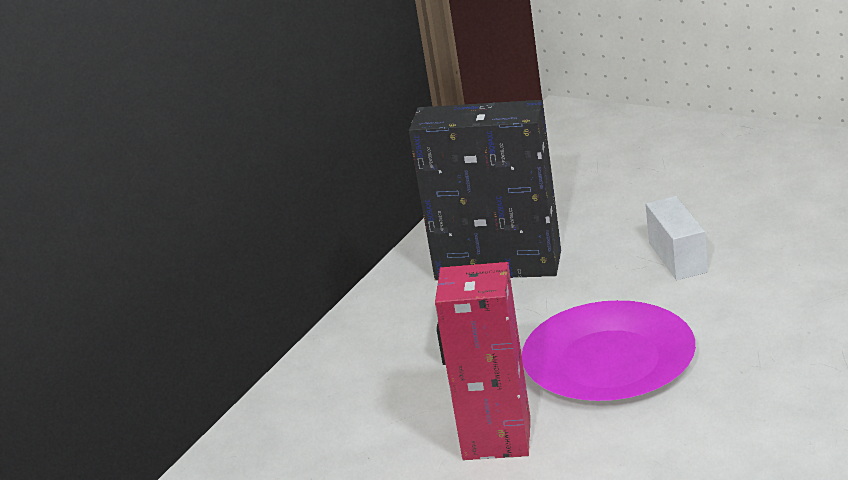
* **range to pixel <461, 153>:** 6.2 feet
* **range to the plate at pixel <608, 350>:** 5.9 feet
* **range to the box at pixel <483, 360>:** 5.2 feet
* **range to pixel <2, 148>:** 5.8 feet
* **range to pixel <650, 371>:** 5.7 feet
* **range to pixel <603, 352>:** 5.9 feet
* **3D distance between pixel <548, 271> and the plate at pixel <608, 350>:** 0.6 feet
